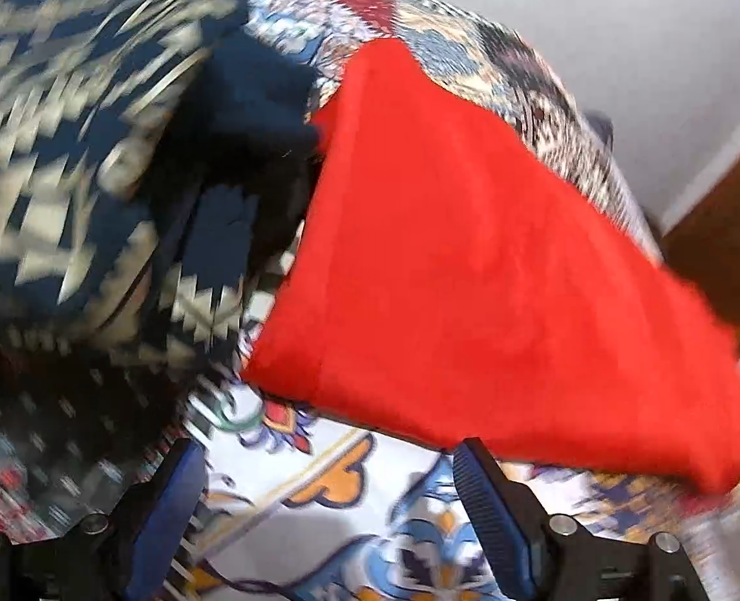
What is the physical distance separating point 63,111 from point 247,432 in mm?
119

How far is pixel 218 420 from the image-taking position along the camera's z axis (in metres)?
0.133

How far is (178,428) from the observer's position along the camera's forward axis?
0.128 meters

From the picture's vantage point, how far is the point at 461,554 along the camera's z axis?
119mm

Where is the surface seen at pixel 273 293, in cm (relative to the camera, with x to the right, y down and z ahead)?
(-4.2, -0.3, 17.0)

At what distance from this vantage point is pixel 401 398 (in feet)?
0.481

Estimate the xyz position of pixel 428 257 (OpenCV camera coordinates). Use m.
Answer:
(0.028, -0.020, 0.185)

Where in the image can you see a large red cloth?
(490, 273)

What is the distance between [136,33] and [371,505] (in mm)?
165

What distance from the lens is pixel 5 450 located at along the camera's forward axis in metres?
0.107

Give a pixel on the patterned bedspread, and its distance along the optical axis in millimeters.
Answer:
[392, 570], 111 millimeters

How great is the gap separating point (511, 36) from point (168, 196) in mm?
715

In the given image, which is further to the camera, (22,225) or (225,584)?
(225,584)

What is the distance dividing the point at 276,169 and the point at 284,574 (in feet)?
0.443

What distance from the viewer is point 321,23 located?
0.374 m

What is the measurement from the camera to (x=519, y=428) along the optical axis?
0.533 ft

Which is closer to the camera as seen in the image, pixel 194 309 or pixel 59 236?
pixel 59 236

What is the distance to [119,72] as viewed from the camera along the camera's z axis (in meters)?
0.070

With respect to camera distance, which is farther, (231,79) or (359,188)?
(359,188)
